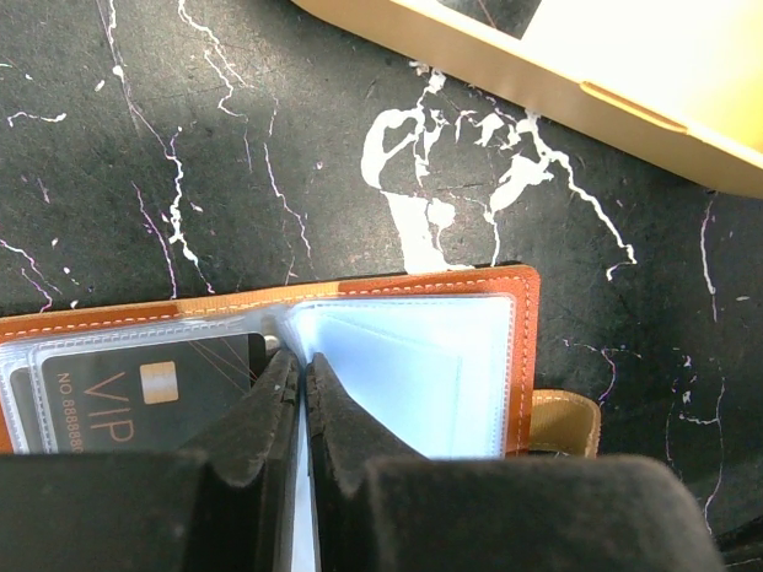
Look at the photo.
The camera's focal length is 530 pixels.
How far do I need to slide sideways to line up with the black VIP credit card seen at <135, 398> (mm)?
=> left 45
